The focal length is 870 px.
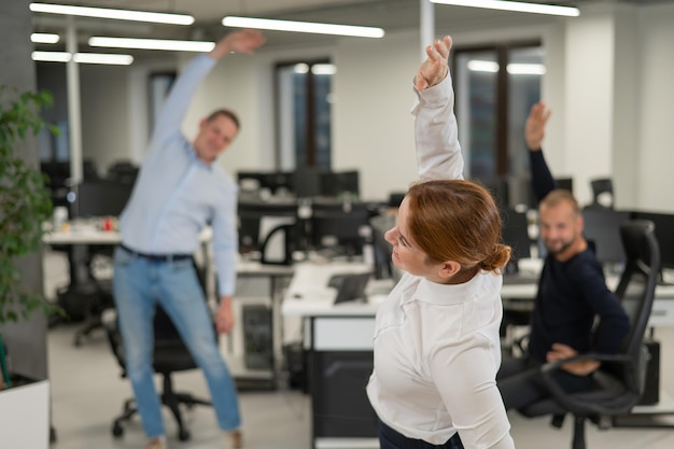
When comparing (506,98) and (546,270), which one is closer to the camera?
(546,270)

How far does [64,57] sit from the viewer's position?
46.5 feet

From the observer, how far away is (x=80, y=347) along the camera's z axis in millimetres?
6664

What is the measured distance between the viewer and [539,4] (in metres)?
7.51

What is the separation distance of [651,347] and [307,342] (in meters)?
1.93

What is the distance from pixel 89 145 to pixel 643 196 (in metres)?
10.9

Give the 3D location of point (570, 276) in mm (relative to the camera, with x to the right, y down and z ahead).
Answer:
(960, 213, 3574)

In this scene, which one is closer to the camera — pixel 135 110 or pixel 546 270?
pixel 546 270

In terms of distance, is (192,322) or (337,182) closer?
(192,322)

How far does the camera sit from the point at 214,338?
4.13 metres

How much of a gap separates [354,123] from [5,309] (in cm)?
900

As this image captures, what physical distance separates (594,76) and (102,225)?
5.80 meters

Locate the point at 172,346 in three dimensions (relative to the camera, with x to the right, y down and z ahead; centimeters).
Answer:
(-86, 64, 455)

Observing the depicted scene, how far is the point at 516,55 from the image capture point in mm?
11484

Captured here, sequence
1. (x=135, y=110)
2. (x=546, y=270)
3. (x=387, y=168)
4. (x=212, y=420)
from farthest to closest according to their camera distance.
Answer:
(x=135, y=110), (x=387, y=168), (x=212, y=420), (x=546, y=270)

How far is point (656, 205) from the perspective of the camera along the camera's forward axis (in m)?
10.2

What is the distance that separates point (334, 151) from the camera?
42.8 ft

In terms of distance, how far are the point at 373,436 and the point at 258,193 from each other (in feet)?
19.1

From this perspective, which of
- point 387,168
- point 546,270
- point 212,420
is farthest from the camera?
point 387,168

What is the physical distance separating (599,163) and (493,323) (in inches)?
340

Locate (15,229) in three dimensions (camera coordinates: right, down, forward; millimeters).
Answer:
(-1254, 21, 3387)

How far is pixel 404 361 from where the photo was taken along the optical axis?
1.83 meters

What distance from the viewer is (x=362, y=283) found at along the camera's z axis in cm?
415
